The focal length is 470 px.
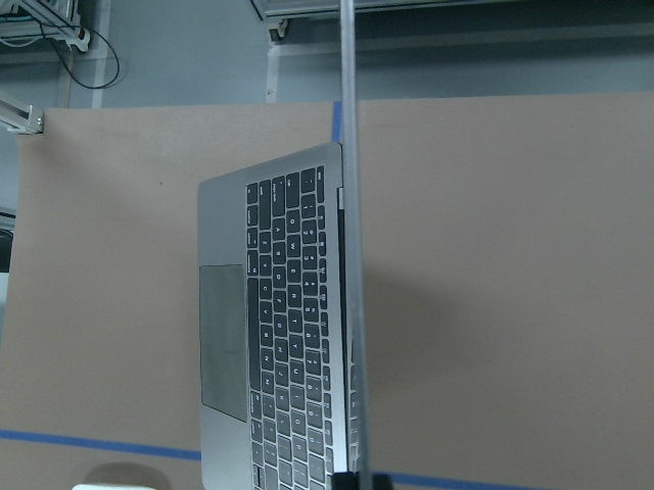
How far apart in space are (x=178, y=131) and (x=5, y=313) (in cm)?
30.7

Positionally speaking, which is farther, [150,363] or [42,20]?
[42,20]

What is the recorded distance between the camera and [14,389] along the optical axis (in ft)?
1.853

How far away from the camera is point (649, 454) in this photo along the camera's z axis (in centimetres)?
43.5

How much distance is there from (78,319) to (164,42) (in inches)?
48.36

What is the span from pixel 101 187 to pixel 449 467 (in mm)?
495

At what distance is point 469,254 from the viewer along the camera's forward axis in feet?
1.597

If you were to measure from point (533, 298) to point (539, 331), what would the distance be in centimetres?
3.2

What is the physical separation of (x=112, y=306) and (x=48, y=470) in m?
0.205

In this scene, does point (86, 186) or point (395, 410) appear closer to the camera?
point (395, 410)

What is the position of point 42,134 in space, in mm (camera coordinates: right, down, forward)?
(-356, -141, 592)

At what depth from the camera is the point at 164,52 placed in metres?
1.507

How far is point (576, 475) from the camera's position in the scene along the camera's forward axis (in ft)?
1.459

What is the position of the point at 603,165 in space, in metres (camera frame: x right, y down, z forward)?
(0.274, -0.081, 0.469)

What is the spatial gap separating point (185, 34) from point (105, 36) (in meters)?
0.289

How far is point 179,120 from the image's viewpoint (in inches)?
21.98

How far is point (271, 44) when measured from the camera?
56.12 inches

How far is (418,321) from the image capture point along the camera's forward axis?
19.29 inches

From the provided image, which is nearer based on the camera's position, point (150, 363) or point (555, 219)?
point (555, 219)

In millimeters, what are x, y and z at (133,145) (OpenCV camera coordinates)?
(-231, -121, 565)

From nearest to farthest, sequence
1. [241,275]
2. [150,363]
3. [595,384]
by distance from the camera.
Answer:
[241,275]
[595,384]
[150,363]

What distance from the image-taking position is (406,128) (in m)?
0.513

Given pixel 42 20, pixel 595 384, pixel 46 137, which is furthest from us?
pixel 42 20
